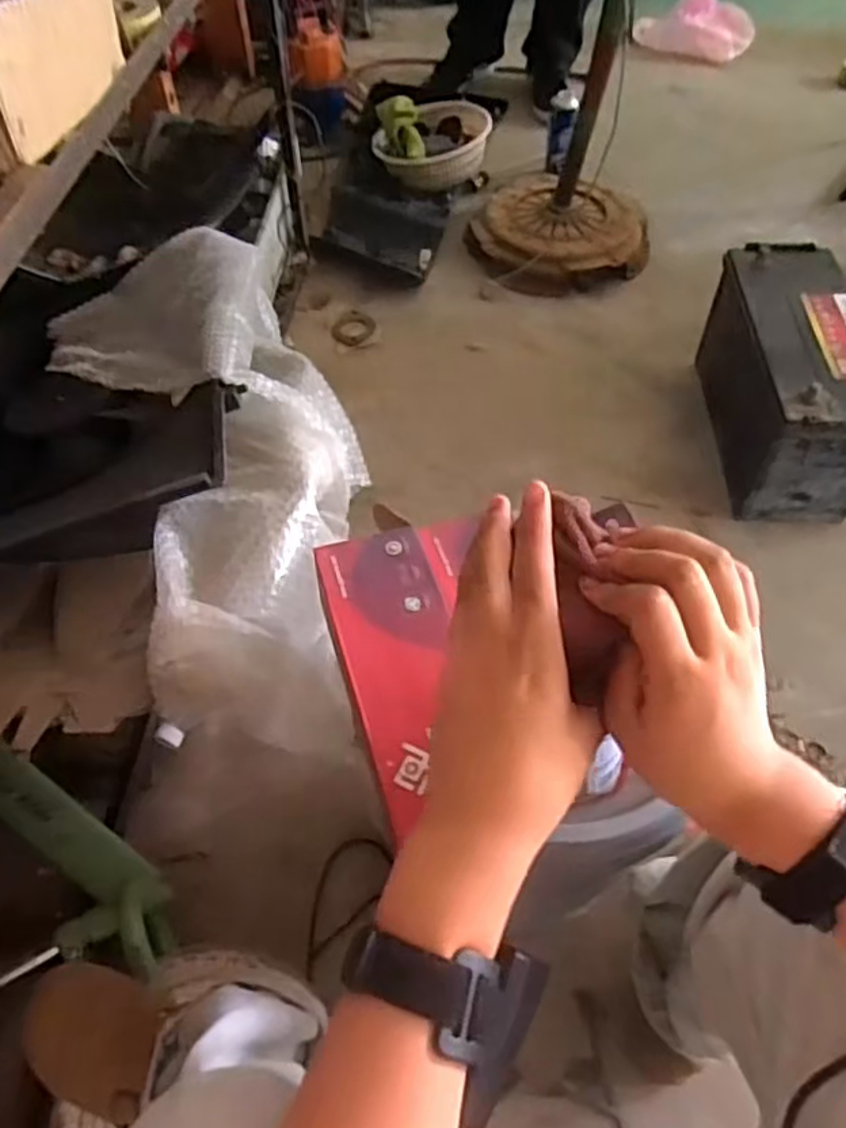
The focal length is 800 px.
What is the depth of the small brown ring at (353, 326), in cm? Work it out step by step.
Opposite edges: (331, 328), (377, 328)
Actual span ≈ 8.6 cm
Span in pixels = 377 - 331 = 46 px
Depth = focal length × actual span / span in pixels = 800 × 8.6 / 46 = 149.6 cm
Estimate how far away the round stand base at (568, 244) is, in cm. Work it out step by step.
Opposite edges: (465, 238), (649, 239)
Actual span ≈ 36.7 cm
Span in pixels = √((649 - 465)² + (239 - 238)²) = 184 px
Depth = focal length × actual span / span in pixels = 800 × 36.7 / 184 = 159.6 cm
